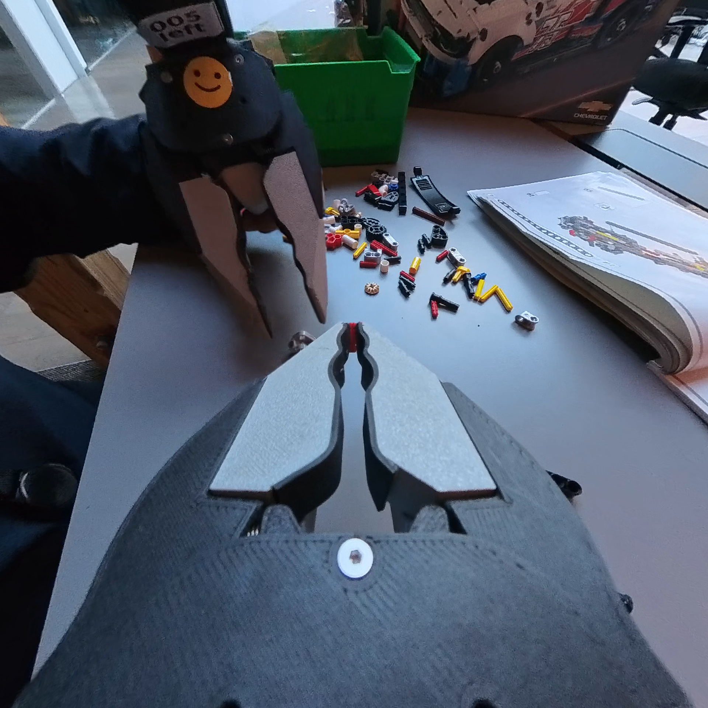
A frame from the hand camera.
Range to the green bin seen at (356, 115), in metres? 0.346
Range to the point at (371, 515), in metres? 0.155
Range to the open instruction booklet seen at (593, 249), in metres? 0.254
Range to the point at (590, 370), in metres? 0.207
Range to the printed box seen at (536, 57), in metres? 0.442
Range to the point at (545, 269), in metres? 0.269
